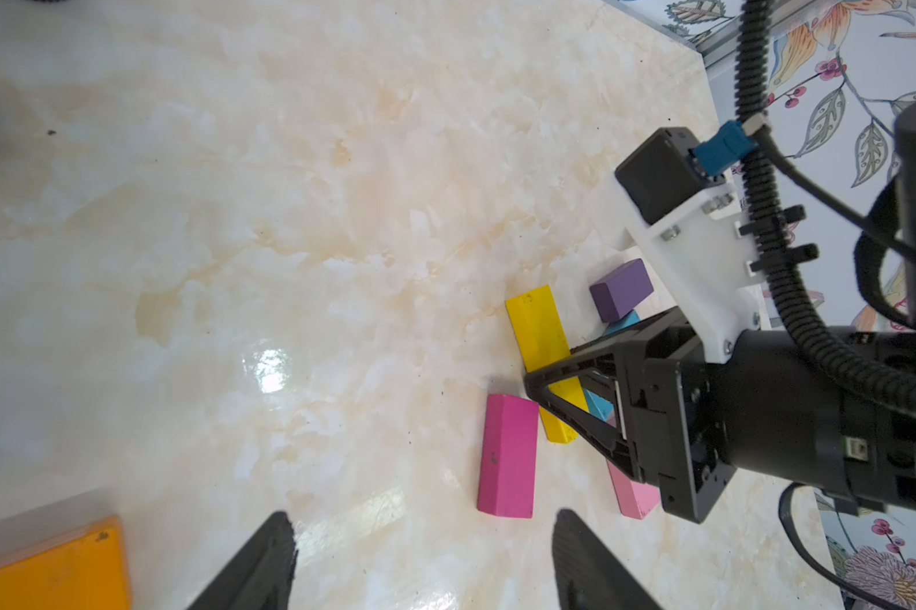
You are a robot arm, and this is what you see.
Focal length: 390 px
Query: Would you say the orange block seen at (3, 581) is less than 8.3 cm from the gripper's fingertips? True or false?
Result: False.
